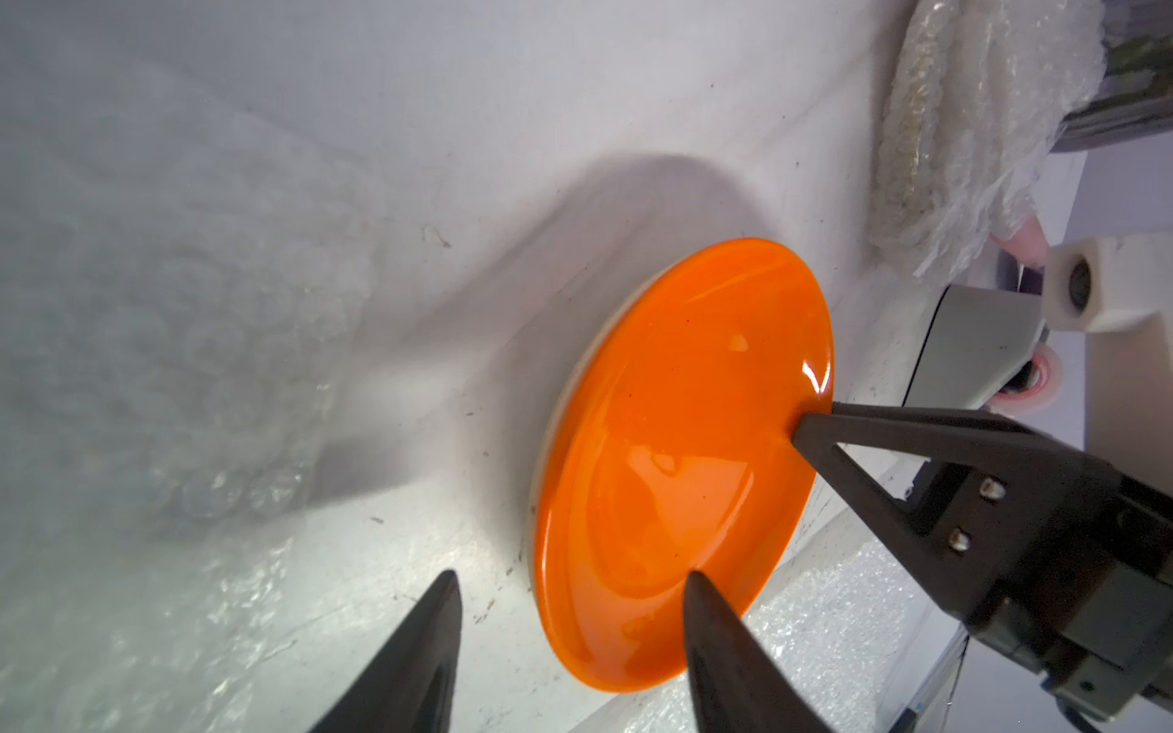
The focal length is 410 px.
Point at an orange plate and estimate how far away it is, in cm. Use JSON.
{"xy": [674, 482], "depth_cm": 15.1}
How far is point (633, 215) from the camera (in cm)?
12.4
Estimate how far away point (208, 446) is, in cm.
8.3
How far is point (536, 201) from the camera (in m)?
0.108
